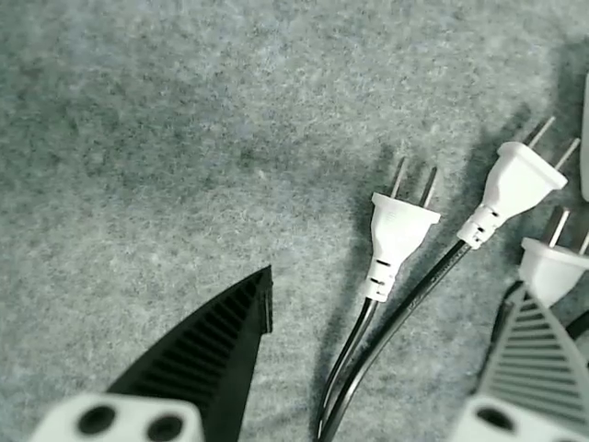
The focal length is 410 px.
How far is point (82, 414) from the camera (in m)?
0.070
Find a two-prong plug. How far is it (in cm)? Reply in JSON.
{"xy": [553, 267], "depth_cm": 14.9}
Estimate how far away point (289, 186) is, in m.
0.156
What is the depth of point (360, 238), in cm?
15.9
